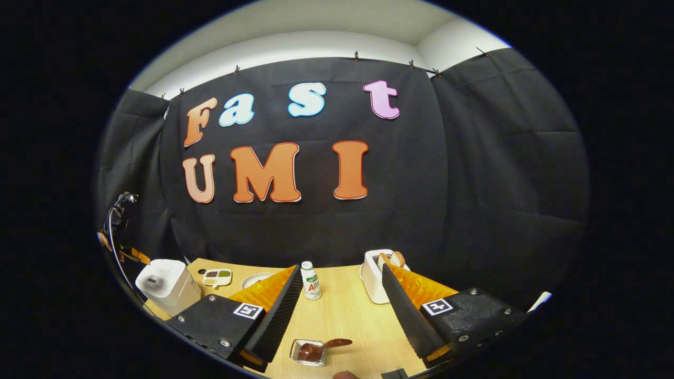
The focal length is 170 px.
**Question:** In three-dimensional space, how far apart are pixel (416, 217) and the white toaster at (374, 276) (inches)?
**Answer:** 19.7 inches.

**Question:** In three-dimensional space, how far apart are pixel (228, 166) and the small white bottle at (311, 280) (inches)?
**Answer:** 29.2 inches.

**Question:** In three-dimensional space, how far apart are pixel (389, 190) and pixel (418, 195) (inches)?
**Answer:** 6.7 inches.

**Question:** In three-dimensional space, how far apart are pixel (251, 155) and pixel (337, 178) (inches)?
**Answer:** 17.7 inches.

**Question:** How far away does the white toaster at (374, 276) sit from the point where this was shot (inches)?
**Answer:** 18.0 inches.

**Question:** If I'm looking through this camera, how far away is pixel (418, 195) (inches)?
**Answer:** 32.2 inches.

